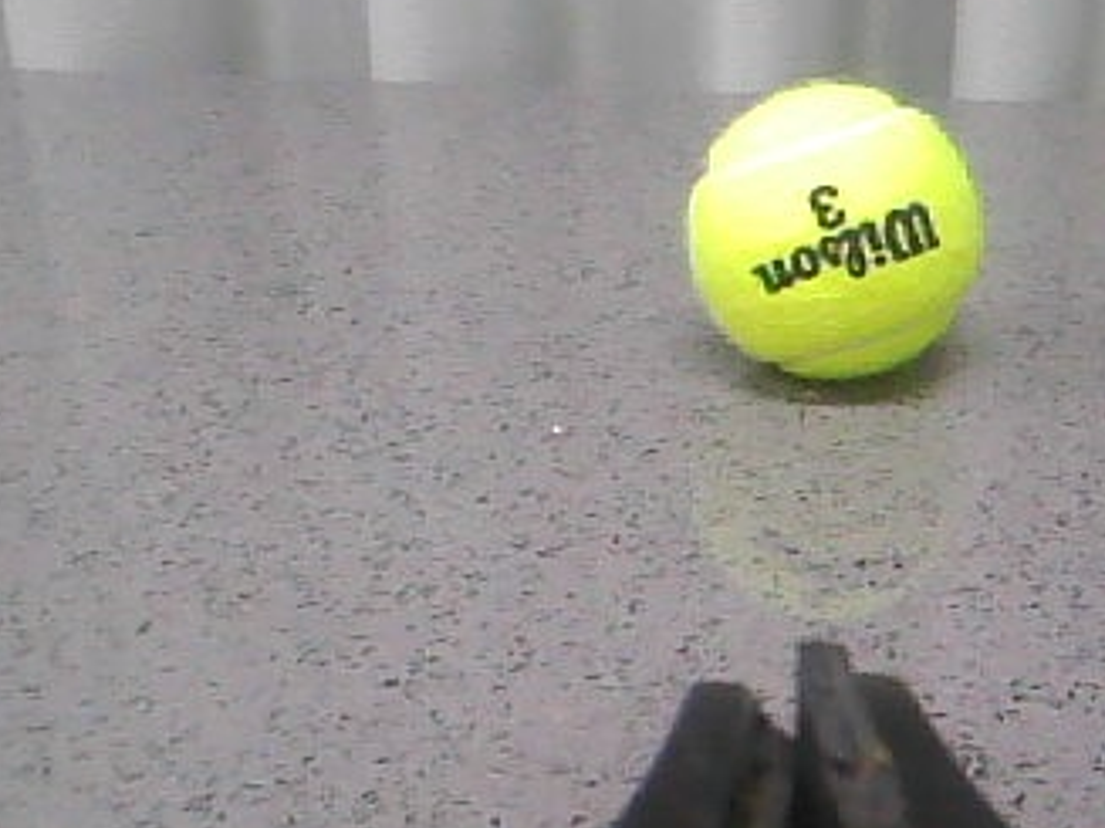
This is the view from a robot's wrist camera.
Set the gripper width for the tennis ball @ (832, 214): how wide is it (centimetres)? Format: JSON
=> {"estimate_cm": 6.7}
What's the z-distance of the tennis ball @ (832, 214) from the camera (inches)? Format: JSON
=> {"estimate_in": 14.1}
